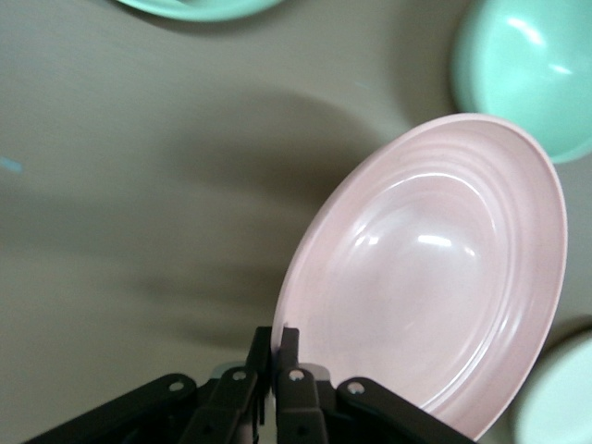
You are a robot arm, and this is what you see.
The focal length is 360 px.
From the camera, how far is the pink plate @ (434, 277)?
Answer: approximately 207 mm
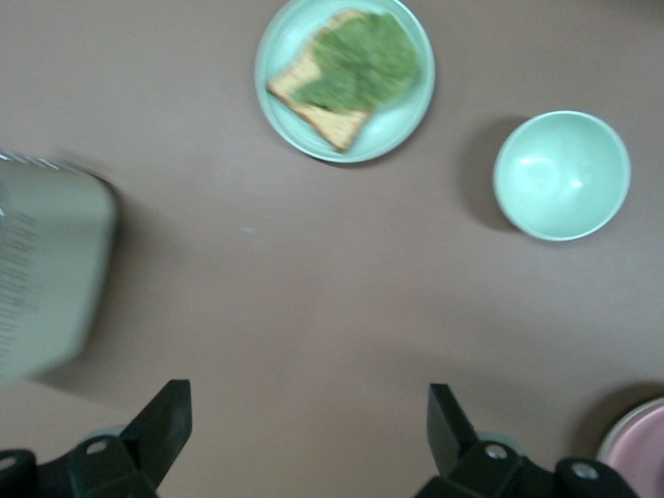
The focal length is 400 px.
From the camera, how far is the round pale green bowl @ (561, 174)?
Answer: approximately 457 mm
